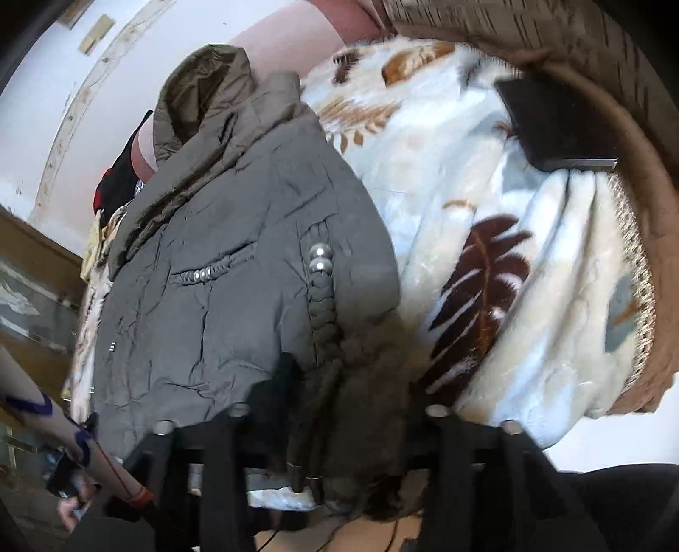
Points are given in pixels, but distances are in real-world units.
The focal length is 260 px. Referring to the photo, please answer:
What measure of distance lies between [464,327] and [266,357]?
9.3 cm

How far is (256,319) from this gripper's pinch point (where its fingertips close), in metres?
0.049

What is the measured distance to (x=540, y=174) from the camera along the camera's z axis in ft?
0.365

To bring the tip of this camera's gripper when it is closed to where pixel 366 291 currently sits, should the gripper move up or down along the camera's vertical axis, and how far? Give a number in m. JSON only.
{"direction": "up", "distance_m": 0.037}

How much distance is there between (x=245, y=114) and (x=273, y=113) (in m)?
0.068

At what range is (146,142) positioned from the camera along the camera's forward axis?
20.00 inches

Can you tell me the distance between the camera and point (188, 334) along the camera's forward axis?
0.566ft

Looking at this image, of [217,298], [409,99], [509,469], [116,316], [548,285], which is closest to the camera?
[509,469]

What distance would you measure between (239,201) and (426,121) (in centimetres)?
17.5

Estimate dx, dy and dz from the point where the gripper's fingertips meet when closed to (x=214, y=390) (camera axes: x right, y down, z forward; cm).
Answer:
(-7.4, 2.3, 0.9)

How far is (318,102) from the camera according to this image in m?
0.302

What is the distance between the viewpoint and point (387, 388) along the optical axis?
9.1cm

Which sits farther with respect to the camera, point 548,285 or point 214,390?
point 214,390

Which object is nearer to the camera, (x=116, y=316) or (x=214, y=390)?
(x=214, y=390)

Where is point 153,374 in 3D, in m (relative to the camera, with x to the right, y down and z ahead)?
(-0.157, 0.070, 0.177)

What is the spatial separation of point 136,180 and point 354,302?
0.946 meters

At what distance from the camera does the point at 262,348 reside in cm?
12.4

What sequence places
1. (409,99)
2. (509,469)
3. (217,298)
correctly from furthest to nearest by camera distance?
1. (409,99)
2. (217,298)
3. (509,469)

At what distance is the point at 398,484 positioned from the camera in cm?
9.7

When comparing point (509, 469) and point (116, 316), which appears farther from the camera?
point (116, 316)

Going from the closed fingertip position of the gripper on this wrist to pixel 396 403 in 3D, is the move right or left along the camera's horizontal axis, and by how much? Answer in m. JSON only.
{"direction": "right", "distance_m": 0.020}

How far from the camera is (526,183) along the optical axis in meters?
0.114

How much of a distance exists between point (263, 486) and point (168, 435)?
9.4 cm

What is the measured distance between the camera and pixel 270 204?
0.171 metres

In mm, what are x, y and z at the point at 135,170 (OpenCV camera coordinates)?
(-641, -392, 581)

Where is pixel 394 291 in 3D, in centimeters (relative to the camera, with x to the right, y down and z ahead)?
(2.5, -0.1, 10.9)

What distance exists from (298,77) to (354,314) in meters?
0.430
